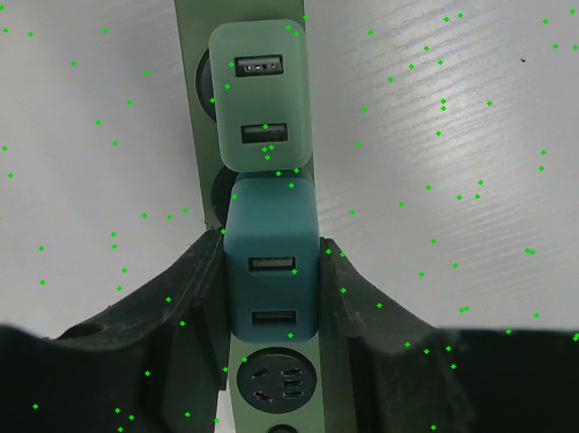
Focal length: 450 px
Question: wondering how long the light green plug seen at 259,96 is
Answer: 3.9cm

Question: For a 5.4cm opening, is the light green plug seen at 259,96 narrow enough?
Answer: yes

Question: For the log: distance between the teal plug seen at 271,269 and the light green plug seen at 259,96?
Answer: 4.5cm

